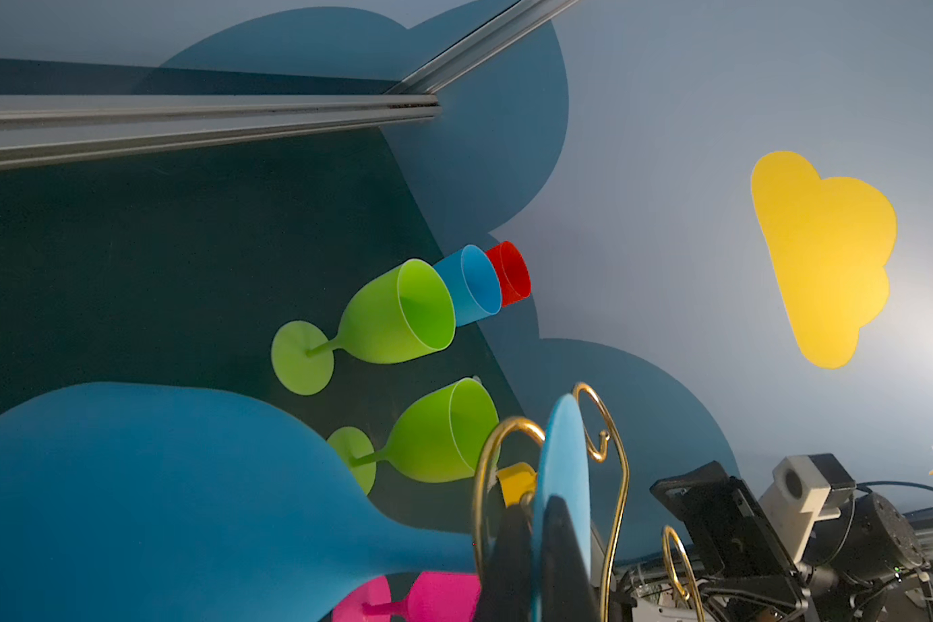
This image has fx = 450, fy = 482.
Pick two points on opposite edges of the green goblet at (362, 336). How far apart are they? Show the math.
Actual size ≈ 18.0 cm
Edge pixels: (280, 380), (449, 292)
Size in the image = sqrt((449 - 280)^2 + (380 - 292)^2) = 191 px
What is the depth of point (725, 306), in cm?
76.8
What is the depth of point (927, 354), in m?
0.719
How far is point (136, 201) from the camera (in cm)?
37.0
